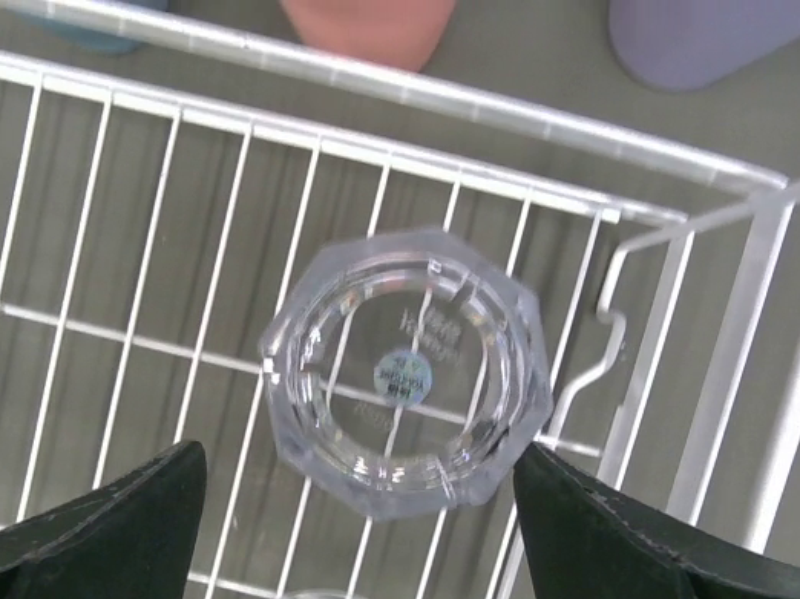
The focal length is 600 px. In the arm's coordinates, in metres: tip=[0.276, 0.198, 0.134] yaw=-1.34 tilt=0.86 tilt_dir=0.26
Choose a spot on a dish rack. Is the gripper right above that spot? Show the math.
Dish rack: at (89, 225)
Where the gripper would land: (358, 454)
Offset right in the picture ~ -0.125 m
Offset up in the picture ~ 0.082 m
Picture right, in the arm's axes = (cos(yaw), sin(yaw)) = (cos(-1.34), sin(-1.34)) = (0.229, -0.973)
Picture up, in the arm's axes = (-sin(yaw), cos(yaw)) = (0.973, 0.229)
Move = offset right * picture right + offset up * picture up = -0.125 * (0.229, -0.973) + 0.082 * (0.973, 0.229) = (0.051, 0.140) m
Goal = tip + move = (0.276, 0.198) + (0.051, 0.140) = (0.327, 0.338) m
Distance to move = sqrt(0.051**2 + 0.140**2) = 0.149 m
Lined up (within 0.02 m)? 0.149 >= 0.02, so no
